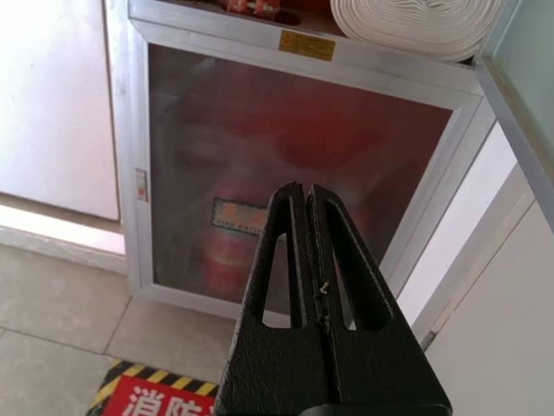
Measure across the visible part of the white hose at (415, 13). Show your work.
Real size ≈ 25.8 cm
Edge pixels: (333, 13), (497, 13)
Size in pixels = 497 − 333 = 164 px
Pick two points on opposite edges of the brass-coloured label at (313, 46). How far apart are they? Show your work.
Real size ≈ 9.2 cm
Edge pixels: (280, 39), (333, 51)
Size in pixels = √((333 − 280)² + (51 − 39)²) = 54 px
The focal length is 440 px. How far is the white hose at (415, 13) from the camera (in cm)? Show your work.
Distance from the camera = focal length × real size / size in pixels = 440 × 25.8 / 164 = 69.2 cm
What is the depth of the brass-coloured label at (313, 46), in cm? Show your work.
Distance from the camera = focal length × real size / size in pixels = 440 × 9.2 / 54 = 75.0 cm
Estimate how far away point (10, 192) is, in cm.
140.2
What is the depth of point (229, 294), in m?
1.199
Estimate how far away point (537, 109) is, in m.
0.524
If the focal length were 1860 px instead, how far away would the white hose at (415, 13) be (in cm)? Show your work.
Distance from the camera = focal length × real size / size in pixels = 1860 × 25.8 / 164 = 292.6 cm
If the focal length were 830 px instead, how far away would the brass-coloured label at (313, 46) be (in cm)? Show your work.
Distance from the camera = focal length × real size / size in pixels = 830 × 9.2 / 54 = 141.4 cm
